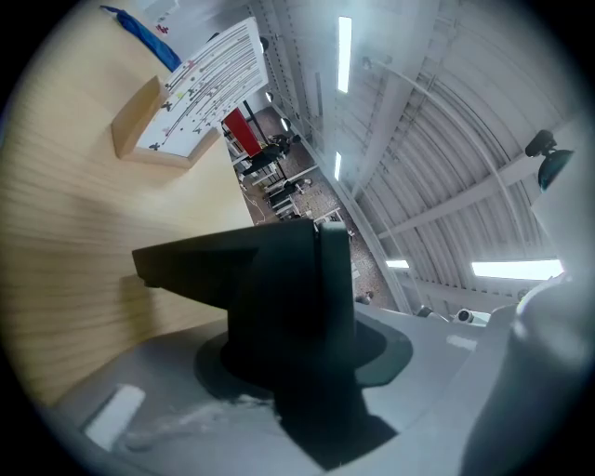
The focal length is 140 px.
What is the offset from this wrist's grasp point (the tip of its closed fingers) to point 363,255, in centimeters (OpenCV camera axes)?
(217.8, 65.3, 446.8)

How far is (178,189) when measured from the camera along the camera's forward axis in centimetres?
11.7

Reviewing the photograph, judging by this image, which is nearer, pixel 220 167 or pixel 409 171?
pixel 220 167

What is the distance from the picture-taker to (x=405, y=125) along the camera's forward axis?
154.8 cm

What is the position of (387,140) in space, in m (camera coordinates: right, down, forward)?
(1.607, -1.728, 2.050)

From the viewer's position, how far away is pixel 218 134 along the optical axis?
13.1 centimetres

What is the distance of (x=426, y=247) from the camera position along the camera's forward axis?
98.17 inches

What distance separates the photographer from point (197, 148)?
0.422 feet

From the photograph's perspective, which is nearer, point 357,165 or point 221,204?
point 221,204

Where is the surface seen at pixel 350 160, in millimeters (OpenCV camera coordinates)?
(1573, -2327, 3955)

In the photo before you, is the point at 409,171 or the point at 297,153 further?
the point at 297,153

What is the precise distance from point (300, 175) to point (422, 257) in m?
4.65

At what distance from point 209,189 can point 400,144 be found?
299.3 centimetres

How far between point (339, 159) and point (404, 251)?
3131 mm

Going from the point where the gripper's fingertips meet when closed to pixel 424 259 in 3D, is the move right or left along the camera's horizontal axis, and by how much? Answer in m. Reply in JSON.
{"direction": "right", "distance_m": 2.984}

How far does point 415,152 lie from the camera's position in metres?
1.72

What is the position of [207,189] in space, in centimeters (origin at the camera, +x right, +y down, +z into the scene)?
(-13.0, -6.5, 17.4)

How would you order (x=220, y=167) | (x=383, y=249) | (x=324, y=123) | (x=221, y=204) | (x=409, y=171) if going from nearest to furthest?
(x=221, y=204) < (x=220, y=167) < (x=409, y=171) < (x=324, y=123) < (x=383, y=249)

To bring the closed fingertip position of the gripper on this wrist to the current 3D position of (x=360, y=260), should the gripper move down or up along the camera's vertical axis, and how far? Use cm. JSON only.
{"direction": "down", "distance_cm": 84.1}

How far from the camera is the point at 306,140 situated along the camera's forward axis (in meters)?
5.01

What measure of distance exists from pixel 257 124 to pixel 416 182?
365.9 centimetres

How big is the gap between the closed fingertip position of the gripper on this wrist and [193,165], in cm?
20.4

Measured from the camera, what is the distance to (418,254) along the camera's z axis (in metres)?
2.85

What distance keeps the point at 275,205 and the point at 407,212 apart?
3.94 metres

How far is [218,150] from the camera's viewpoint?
0.26 metres

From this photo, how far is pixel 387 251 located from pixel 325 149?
4099 millimetres

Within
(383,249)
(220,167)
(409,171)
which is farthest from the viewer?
(383,249)
